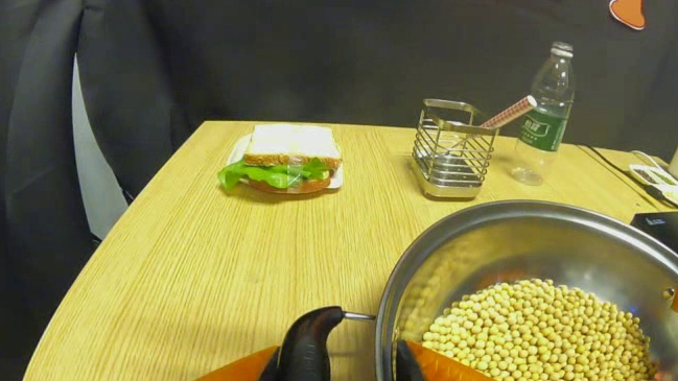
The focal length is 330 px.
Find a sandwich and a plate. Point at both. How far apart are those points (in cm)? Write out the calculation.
Sandwich: at (290, 160), depth ~ 34.7 cm
Plate: at (332, 186), depth ~ 37.4 cm
Gap in the image plane ~ 5.3 cm
Depth gap = 37.4 - 34.7 = 2.7 cm
Total distance = sqrt(gap in the image plane**2 + depth gap**2) = sqrt(5.3**2 + 2.7**2) = 5.9 cm
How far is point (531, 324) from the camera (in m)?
0.20
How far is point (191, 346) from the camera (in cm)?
18.4
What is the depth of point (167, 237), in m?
0.28
